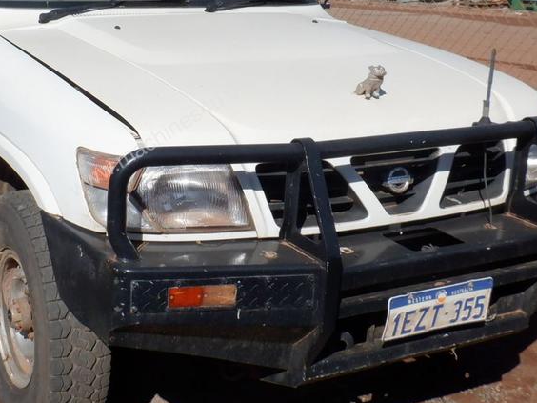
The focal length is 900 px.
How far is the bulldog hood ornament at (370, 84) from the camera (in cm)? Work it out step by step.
Opposite edges: (379, 64), (366, 98)
Real span ≈ 12.7 cm
Apparent span = sqrt((379 - 366)^2 + (98 - 64)^2) = 36 px
Distance = focal length * real span / apparent span = 900 * 12.7 / 36 = 317.5 cm
